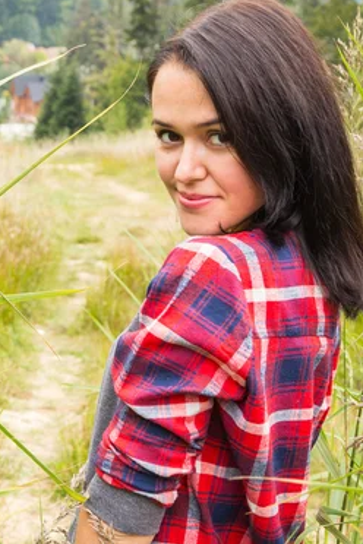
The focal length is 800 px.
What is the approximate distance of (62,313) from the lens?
489cm

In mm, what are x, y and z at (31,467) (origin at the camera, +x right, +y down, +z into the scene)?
(-545, 710, 2871)

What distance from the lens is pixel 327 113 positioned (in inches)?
45.7

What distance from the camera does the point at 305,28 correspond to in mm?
1213

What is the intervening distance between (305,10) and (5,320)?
90.3ft

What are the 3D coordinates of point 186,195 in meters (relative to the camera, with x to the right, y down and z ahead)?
(0.01, -0.11, 1.14)

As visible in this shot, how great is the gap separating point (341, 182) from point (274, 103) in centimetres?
17

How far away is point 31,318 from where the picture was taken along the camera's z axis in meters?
4.68

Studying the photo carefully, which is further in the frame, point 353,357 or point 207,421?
point 353,357

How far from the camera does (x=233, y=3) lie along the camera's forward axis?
45.8 inches

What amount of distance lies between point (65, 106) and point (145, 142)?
20.1 m

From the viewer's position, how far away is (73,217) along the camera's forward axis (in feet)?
25.8

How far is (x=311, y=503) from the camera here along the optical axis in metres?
2.86

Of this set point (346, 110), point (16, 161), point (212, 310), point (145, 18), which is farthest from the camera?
point (145, 18)

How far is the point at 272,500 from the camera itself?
3.42ft

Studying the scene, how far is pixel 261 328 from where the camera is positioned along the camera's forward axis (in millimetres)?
1007

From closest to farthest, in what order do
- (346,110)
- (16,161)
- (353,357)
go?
1. (346,110)
2. (353,357)
3. (16,161)

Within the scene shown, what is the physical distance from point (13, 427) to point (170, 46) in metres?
2.43

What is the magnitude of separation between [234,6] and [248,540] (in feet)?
2.47

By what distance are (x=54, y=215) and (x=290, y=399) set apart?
6.63 m

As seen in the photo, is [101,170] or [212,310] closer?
[212,310]

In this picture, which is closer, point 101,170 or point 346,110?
point 346,110

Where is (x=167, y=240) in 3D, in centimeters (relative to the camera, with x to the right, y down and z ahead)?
(-9, -20, 508)
